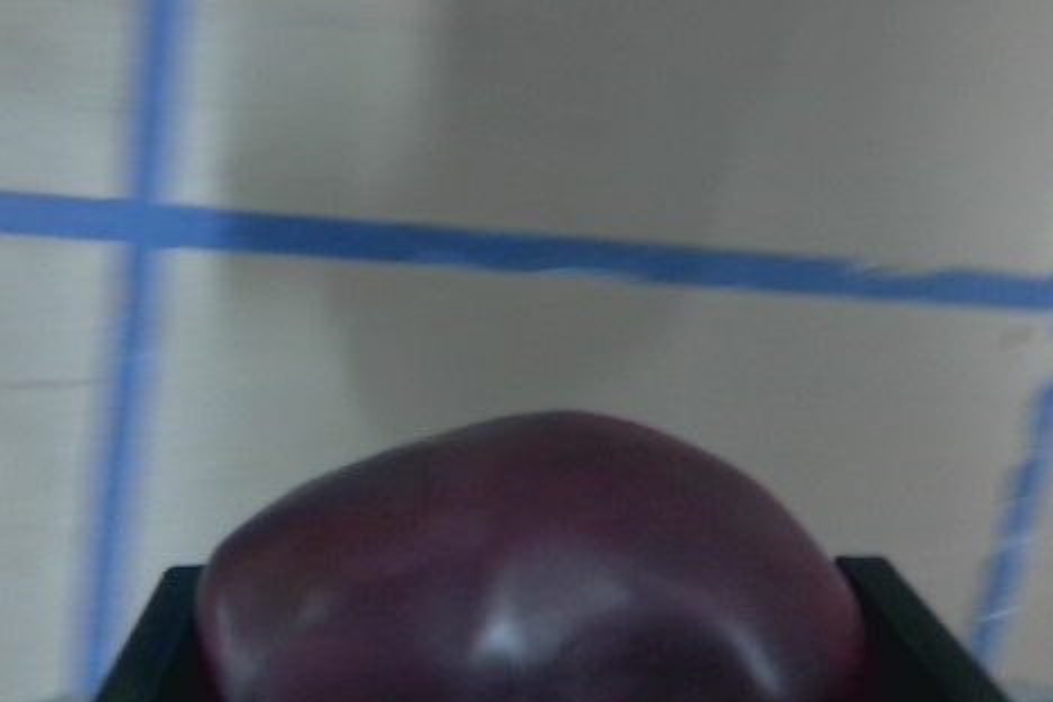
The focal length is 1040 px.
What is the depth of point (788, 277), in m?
0.266
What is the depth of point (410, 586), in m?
0.133
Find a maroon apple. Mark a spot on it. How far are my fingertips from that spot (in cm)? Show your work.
Where the fingertips would meet: pixel (519, 587), depth ~ 16.0 cm
Maroon apple: pixel (554, 579), depth ~ 13.1 cm
Ahead = object depth - fingertip depth = 13.1 - 16.0 = -2.9 cm
Right of the fingertips ~ 0.2 cm
Down from the fingertips ~ -1.2 cm
Straight-line distance = sqrt(ahead**2 + right**2 + down**2) = sqrt((-2.9)**2 + 0.2**2 + (-1.2)**2) = 3.1 cm
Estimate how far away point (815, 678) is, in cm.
13.1
